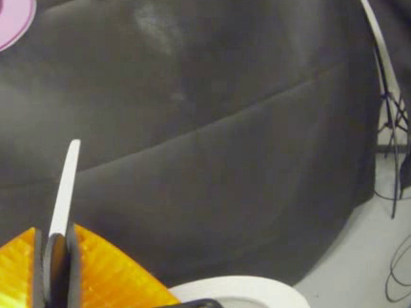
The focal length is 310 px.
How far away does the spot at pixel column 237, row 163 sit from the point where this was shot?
0.74 metres.
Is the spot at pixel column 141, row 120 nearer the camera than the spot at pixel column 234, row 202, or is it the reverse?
The spot at pixel column 141, row 120.
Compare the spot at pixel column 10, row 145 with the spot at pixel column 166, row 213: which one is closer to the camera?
The spot at pixel column 10, row 145.
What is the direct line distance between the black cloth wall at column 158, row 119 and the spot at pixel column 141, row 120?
0.04 metres.
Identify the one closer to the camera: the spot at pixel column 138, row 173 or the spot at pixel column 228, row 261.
The spot at pixel column 138, row 173.
